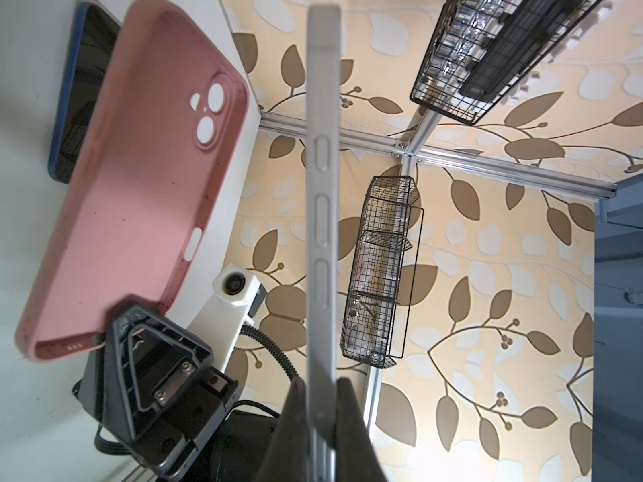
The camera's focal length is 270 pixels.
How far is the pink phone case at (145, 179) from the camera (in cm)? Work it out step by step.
Real size ≈ 15.2 cm
Opposite edges: (87, 349), (198, 29)
Size in pixels = √((198 − 87)² + (349 − 29)²) = 339 px
Depth = focal length × real size / size in pixels = 270 × 15.2 / 339 = 12.1 cm
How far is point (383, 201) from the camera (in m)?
0.683
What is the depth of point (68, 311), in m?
0.121
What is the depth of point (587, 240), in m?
0.716
